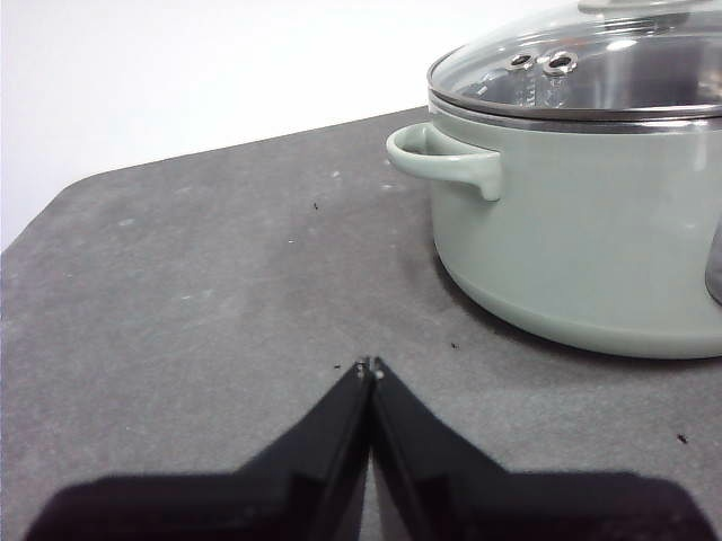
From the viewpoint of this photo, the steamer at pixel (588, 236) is 230 mm away.
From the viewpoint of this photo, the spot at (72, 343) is 379 mm away.
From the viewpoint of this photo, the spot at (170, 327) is 376 mm away.
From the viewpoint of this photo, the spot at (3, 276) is 495 mm away.
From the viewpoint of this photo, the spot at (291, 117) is 751 mm away.
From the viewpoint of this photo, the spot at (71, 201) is 660 mm away.
